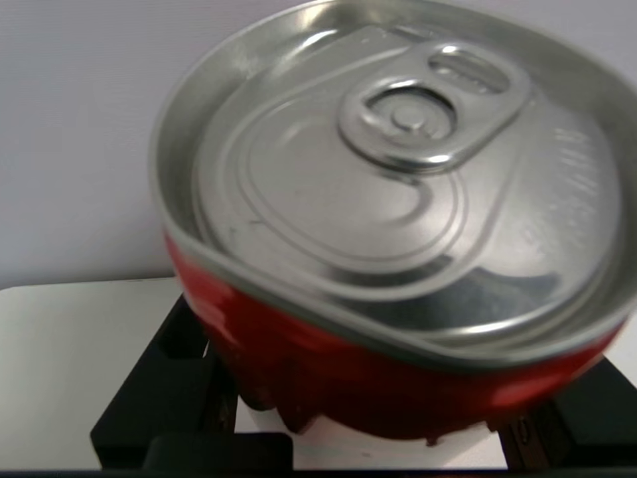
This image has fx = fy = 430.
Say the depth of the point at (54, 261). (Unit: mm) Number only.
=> 201
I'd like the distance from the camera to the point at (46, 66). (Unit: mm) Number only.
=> 125
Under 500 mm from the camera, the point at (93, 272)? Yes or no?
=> yes
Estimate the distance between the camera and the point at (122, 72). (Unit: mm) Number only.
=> 127
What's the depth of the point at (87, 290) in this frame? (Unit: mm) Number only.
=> 211
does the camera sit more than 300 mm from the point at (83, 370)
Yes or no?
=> no
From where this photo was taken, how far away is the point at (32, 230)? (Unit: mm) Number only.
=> 183
